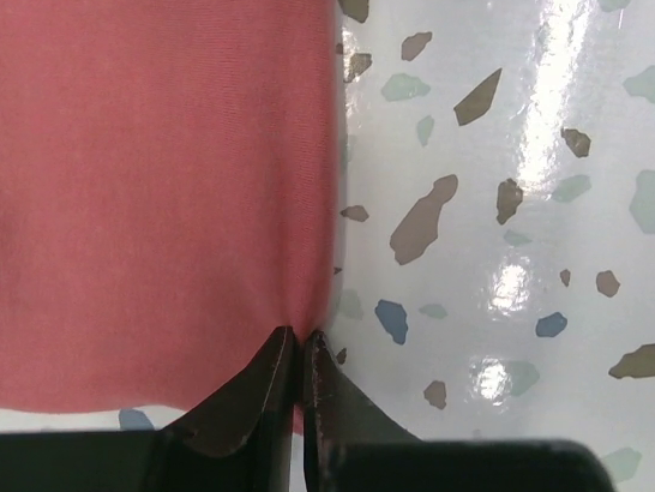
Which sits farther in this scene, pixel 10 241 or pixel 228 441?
pixel 10 241

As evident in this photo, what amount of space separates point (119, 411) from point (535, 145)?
169mm

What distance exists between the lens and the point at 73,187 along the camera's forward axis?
15.1cm

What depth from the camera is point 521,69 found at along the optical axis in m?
0.136

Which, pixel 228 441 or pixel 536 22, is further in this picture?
pixel 536 22

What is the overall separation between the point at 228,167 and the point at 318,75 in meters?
0.039

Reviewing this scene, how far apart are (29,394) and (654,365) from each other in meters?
0.211

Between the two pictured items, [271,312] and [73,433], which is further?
[271,312]

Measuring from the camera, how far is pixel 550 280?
14.3 cm

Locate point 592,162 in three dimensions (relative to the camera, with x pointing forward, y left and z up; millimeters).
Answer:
(137, -77, 24)

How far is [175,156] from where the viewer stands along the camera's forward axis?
0.484ft

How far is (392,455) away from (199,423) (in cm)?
5.3

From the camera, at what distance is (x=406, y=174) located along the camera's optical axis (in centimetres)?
14.4

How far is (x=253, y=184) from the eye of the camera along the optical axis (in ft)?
0.480

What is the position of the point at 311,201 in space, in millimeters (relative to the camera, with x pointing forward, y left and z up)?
(144, 5, 14)

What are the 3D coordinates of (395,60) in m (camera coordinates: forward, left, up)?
(0.140, -0.020, 0.055)

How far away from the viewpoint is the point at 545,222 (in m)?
0.141

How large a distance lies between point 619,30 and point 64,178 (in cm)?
17.2

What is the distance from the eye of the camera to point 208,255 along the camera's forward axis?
0.152 meters

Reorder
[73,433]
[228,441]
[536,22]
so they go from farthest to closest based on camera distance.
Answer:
[536,22] → [228,441] → [73,433]

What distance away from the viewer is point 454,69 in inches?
5.43

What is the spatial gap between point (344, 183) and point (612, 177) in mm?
79

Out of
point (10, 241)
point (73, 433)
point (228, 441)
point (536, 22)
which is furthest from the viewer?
point (10, 241)
